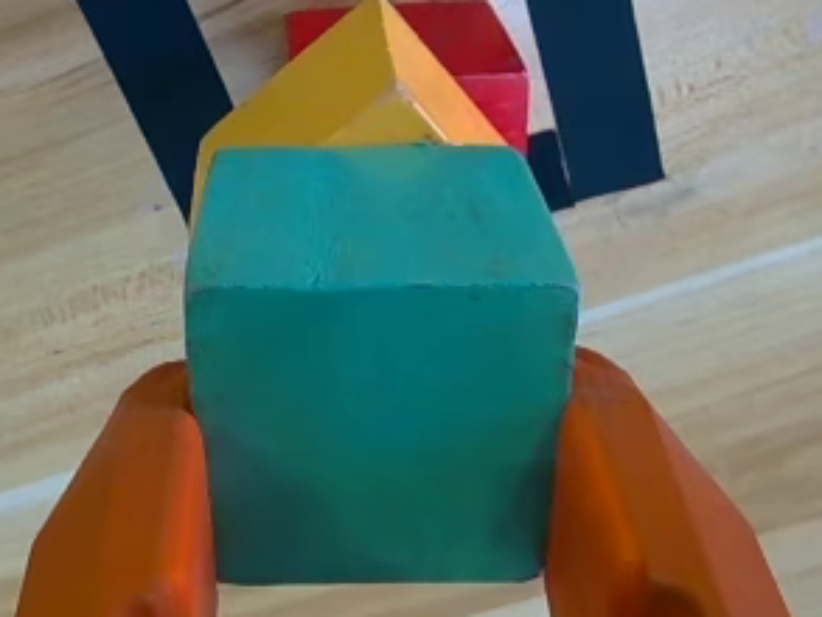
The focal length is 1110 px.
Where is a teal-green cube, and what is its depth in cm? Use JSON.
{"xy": [382, 295], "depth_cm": 11.3}
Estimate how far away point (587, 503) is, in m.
0.112
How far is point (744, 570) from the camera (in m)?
0.099
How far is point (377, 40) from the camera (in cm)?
15.8
